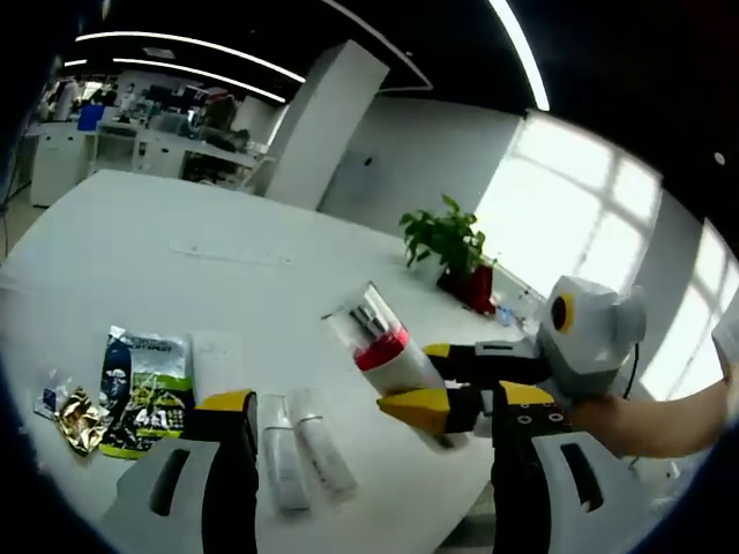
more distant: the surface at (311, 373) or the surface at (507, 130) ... surface at (507, 130)
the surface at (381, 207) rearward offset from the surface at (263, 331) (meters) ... 2.8
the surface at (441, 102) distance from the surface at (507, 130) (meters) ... 1.1
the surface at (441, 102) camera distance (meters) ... 2.6
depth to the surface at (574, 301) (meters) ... 0.1
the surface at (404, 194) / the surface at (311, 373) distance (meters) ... 2.9
